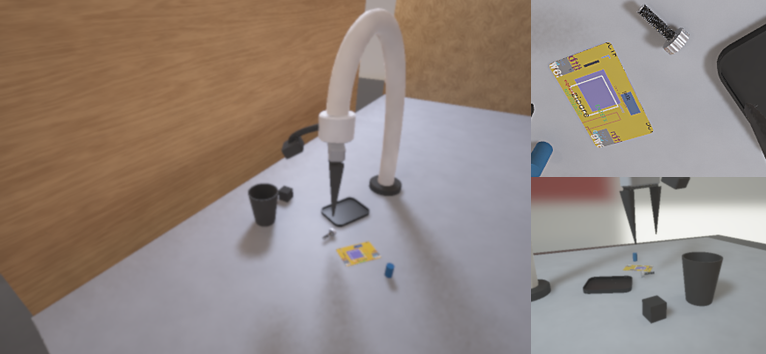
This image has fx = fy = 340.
- What is the distance between the camera and the card at [602, 95] (mm)?
- Around 267 mm.
- Please tell me whether the cap at [537, 159] or the bolt at [671, 36] is farther from the camera.
- The cap.
- Give an estimate of the distance between the card at [602, 95] and the bolt at [671, 36]. Use mm.
- Around 78 mm.
- Of the surface at [736, 167] and the surface at [592, 0], which is a longer way from the camera?
- The surface at [736, 167].
- Which one is more distant from the lens: the surface at [671, 3] or the surface at [622, 91]?
- The surface at [622, 91].
- Along the viewing direction, how far away is the surface at [601, 49] (mm)?
- Around 247 mm.
- Please compute the straight-line distance between the surface at [671, 3] and the cap at [537, 159]. Use mm.
- Around 166 mm.
